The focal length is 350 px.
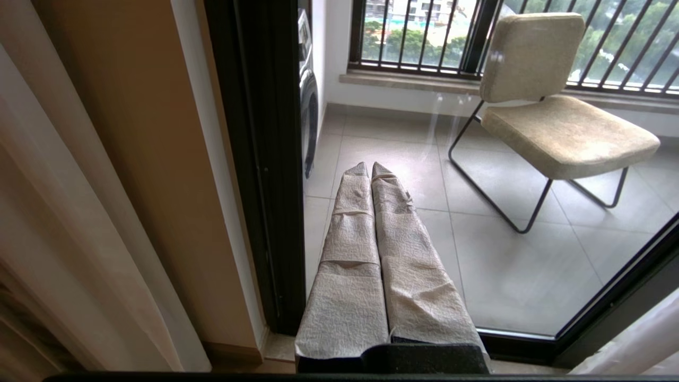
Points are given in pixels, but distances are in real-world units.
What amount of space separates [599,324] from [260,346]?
3.278 feet

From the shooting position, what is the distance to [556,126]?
1.530 m

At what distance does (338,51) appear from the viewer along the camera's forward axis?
194.7cm

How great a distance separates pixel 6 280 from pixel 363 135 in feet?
5.489

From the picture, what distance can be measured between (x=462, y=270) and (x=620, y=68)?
1.590 m

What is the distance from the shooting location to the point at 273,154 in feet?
2.436

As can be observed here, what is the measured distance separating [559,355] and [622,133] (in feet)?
3.309

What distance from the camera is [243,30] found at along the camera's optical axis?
22.41 inches

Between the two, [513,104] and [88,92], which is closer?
[88,92]

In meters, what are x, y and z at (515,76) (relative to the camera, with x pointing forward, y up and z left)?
(1.595, 0.586, -0.808)

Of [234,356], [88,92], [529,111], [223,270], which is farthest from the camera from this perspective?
[529,111]

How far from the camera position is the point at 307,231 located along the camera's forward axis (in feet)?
5.018

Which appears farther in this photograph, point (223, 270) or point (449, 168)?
point (449, 168)

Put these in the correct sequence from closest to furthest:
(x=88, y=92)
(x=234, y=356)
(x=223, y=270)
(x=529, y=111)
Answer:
(x=88, y=92) → (x=223, y=270) → (x=234, y=356) → (x=529, y=111)

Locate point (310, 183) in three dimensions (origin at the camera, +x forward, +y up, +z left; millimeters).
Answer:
(1727, 91, 156)

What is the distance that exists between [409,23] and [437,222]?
3.777ft

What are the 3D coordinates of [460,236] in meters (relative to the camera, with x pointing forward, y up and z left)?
(1.572, -0.160, -0.536)

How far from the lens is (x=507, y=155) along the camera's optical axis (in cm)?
194.9

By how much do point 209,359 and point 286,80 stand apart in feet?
3.064

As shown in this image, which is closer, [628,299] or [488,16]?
[628,299]

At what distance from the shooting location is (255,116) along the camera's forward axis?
2.214 feet

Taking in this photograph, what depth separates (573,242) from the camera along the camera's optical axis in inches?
62.00

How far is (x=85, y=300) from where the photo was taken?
61.1cm
